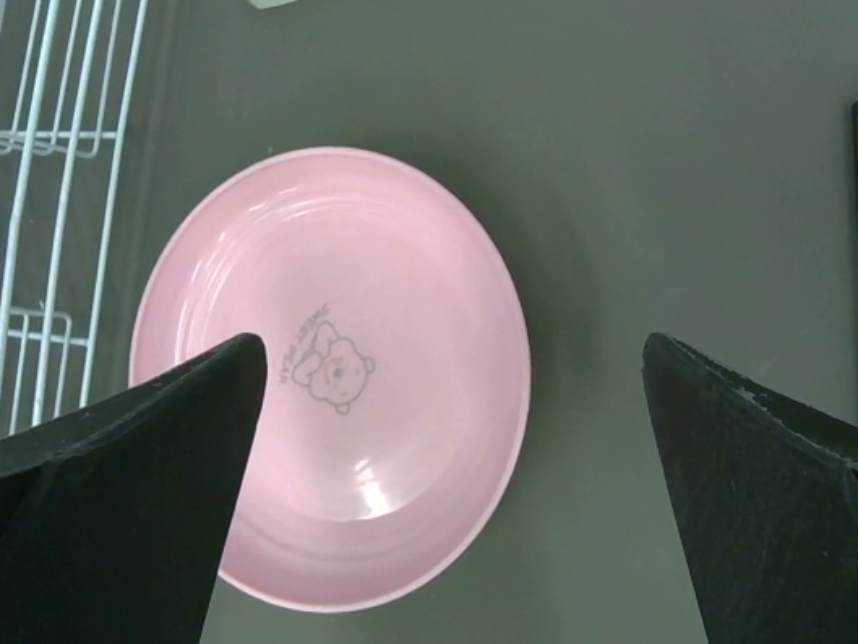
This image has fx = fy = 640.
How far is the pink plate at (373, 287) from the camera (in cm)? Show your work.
Actual span ≈ 19.5 cm
Edge pixels: (246, 171), (436, 575)
Span in the image = √((436 − 246)² + (575 − 171)²) = 446 px
Distance = focal length × actual span / span in the image = 640 × 19.5 / 446 = 28.0 cm
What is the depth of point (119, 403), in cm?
9.9
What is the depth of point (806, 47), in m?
0.27
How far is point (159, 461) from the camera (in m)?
0.10
